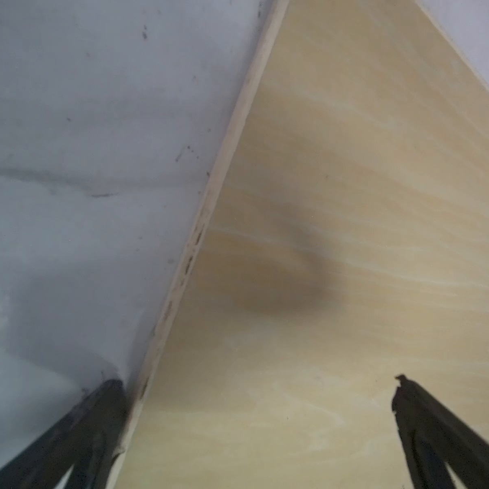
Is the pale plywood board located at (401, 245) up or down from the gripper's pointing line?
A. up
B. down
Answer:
A.
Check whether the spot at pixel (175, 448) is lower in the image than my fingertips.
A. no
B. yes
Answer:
B.
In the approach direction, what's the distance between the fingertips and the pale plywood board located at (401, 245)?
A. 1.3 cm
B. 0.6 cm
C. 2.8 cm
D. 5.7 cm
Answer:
D.
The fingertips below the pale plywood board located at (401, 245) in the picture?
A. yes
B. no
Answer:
A.
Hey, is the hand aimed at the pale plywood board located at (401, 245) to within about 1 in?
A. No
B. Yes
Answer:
A.
